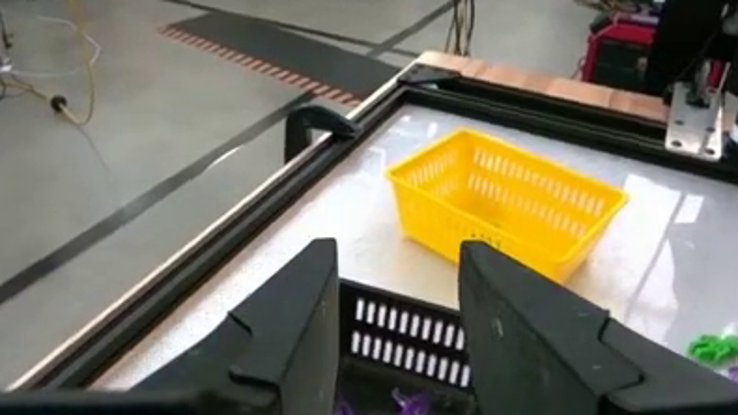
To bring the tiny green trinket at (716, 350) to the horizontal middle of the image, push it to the left.
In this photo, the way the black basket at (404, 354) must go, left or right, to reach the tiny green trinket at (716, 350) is right.
